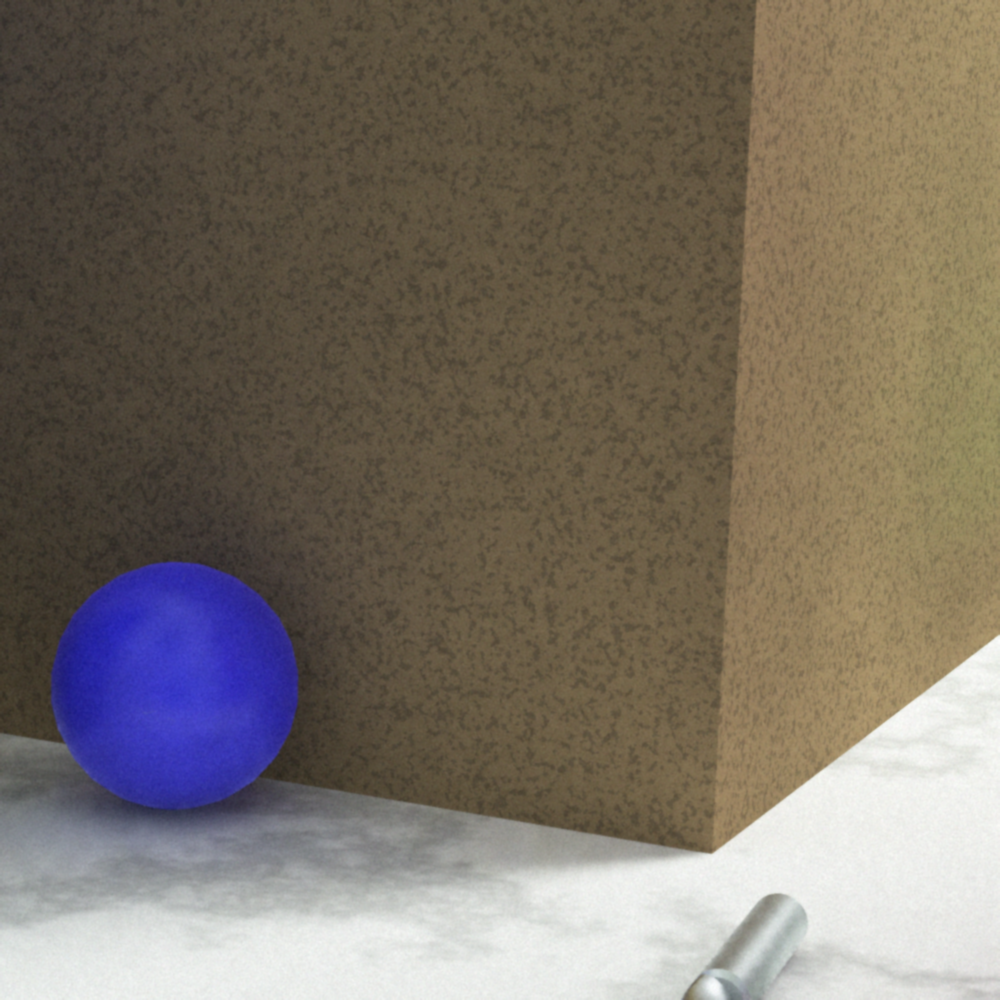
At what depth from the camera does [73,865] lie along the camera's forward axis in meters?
0.449

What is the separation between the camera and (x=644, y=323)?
18.03 inches

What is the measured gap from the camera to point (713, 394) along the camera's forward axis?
455mm

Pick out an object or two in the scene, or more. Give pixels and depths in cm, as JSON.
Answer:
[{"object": "ball", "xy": [174, 685], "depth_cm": 46.0}]

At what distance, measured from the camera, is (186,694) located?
1.509 ft

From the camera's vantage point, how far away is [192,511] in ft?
1.642

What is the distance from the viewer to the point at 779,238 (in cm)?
46.5

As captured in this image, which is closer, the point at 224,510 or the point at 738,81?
the point at 738,81

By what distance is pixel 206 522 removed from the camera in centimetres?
50.0

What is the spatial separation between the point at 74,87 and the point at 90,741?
120 mm

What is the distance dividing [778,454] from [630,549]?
0.033 m

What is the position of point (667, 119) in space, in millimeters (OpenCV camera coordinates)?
(27, -62, 451)

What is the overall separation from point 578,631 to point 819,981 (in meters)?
0.087

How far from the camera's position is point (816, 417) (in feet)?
1.621

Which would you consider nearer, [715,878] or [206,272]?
[715,878]

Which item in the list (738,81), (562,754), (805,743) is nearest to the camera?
(738,81)

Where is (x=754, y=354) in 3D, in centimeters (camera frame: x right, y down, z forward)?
(4.2, -2.4, 45.9)
